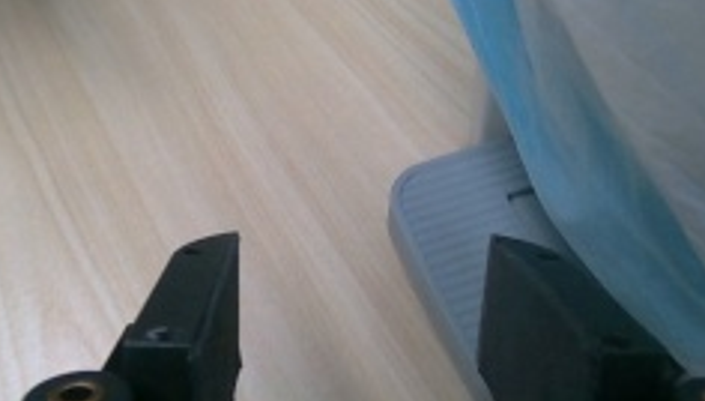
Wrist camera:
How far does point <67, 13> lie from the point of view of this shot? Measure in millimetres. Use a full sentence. In this image, the depth of point <67, 13> is roughly 244 millimetres.
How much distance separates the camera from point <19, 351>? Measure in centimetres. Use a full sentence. From the lens, point <19, 351> is about 16.4 centimetres away.
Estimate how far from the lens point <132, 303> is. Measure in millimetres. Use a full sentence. Point <132, 303> has a depth from the camera of 173 millimetres.
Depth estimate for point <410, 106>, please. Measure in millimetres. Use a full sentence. Relative to the camera, point <410, 106> sits at a depth of 212 millimetres.
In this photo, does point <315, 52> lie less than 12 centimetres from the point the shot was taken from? no
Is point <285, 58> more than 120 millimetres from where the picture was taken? yes
